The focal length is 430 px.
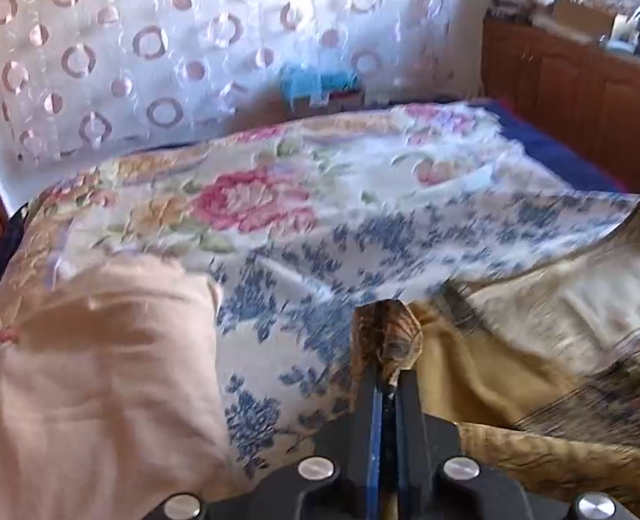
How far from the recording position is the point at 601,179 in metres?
0.906

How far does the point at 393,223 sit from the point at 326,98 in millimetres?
1300

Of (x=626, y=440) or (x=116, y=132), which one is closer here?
(x=626, y=440)

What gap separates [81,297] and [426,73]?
6.730 ft

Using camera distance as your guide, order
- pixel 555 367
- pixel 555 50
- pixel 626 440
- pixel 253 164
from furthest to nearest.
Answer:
pixel 555 50 > pixel 253 164 > pixel 555 367 > pixel 626 440

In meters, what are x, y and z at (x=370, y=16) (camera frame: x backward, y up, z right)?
(-1.720, 1.092, 0.189)

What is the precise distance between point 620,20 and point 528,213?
142.3 cm

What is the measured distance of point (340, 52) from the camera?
1.799m

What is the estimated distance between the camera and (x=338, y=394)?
22.3 cm

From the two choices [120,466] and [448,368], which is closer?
[120,466]

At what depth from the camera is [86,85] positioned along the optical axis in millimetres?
1560

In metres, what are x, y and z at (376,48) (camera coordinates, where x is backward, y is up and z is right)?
(-1.811, 0.970, 0.228)

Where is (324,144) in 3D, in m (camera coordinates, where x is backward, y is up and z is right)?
(-1.139, 0.308, 0.006)

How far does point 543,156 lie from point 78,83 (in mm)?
1790

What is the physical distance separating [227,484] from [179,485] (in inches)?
0.85

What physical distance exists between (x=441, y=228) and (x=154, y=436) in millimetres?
475

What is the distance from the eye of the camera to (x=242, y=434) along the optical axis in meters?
0.208

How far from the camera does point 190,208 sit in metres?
0.961

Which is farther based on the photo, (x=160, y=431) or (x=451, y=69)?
(x=451, y=69)

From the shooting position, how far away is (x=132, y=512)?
15.0 cm

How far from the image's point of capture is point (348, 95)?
1.741 m

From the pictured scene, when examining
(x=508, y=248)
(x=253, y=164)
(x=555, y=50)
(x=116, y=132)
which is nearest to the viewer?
(x=508, y=248)

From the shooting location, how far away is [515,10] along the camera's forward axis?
5.438 feet
